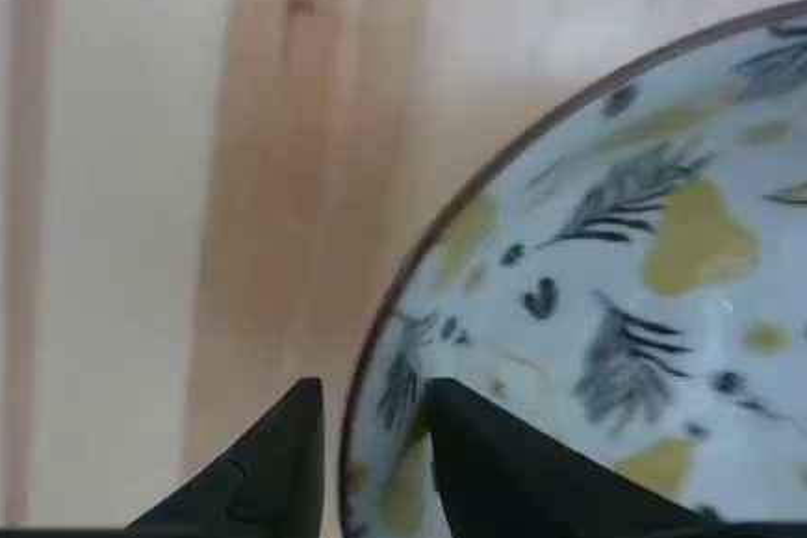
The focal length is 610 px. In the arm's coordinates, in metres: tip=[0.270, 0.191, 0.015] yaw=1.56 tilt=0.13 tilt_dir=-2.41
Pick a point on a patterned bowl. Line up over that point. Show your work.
Patterned bowl: pixel (653, 282)
Spot straight below the gripper: (378, 397)
Error right in the picture ~ 0.058 m
Error up in the picture ~ 0.016 m
Picture right, in the arm's axes = (cos(yaw), sin(yaw)) = (cos(1.56), sin(1.56)) = (0.011, 1.000)
Picture up, in the arm's axes = (-sin(yaw), cos(yaw)) = (-1.000, 0.011)
Move = error right * picture right + error up * picture up = 0.058 * (0.011, 1.000) + 0.016 * (-1.000, 0.011) = (-0.015, 0.058) m
Goal = tip + move = (0.270, 0.191) + (-0.015, 0.058) = (0.255, 0.249) m
Distance to move = sqrt((-0.015)**2 + 0.058**2) = 0.060 m
Lined up before moving (within 0.02 m)? 0.060 >= 0.02, so no
